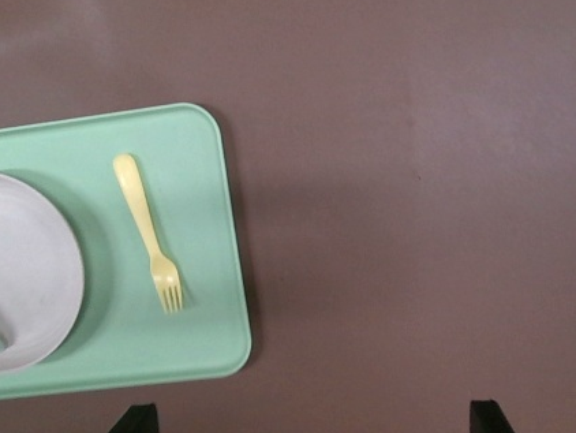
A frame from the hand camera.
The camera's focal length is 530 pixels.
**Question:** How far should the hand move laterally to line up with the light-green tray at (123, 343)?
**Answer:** 21.2 cm left

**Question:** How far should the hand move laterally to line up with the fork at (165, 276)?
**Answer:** 16.5 cm left

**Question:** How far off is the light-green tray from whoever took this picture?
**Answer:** 52.4 cm

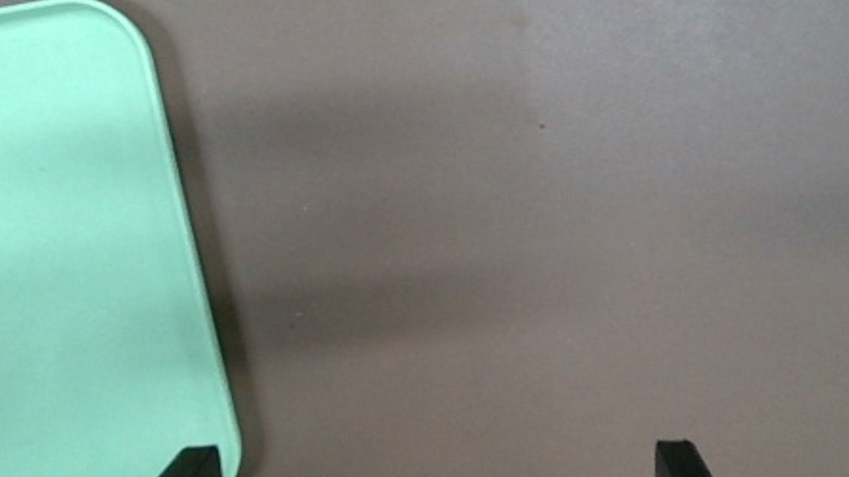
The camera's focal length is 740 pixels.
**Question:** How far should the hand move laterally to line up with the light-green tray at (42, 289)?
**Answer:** 21.3 cm left

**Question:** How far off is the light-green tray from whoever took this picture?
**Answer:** 36.9 cm

